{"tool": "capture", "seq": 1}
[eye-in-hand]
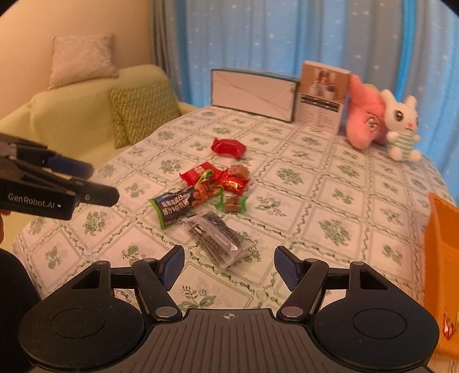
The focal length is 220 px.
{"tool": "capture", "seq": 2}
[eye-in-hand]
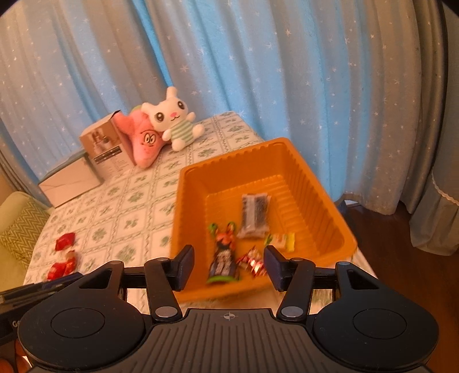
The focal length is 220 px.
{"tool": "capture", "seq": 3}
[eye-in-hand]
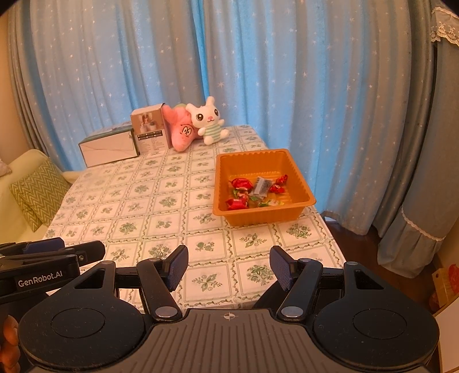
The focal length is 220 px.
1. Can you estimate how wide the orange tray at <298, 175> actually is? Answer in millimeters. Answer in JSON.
{"answer_mm": 217}
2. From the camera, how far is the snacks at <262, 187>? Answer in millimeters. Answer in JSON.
{"answer_mm": 555}
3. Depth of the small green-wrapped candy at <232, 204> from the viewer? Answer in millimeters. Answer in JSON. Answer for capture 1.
{"answer_mm": 298}
